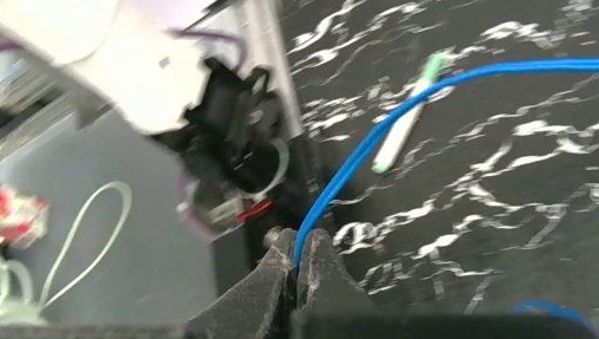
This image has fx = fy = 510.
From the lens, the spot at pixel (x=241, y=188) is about 481 mm away.
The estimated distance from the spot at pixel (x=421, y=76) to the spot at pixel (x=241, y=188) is 197 mm.
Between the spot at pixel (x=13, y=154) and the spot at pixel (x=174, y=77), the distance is 594 mm.
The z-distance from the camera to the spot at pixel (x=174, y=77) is 381 mm.
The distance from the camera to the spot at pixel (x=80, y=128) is 769 mm.
